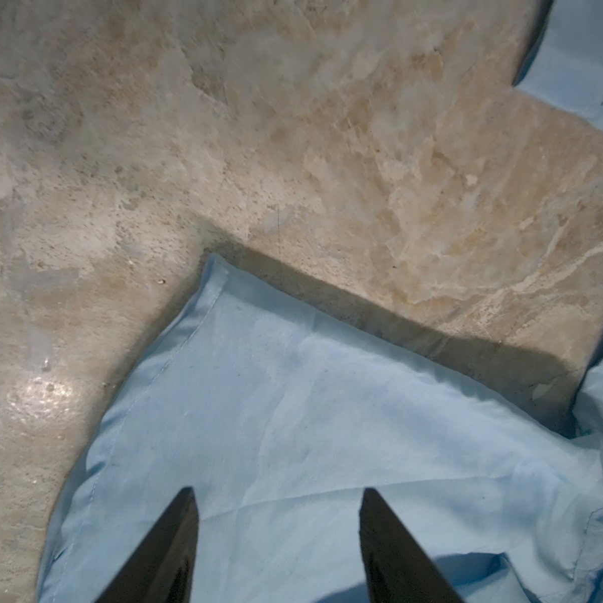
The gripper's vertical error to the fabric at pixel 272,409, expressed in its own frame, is 42 mm down.
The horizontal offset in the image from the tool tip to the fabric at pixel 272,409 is 1 mm to the left.
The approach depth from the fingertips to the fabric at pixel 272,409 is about 83 mm.
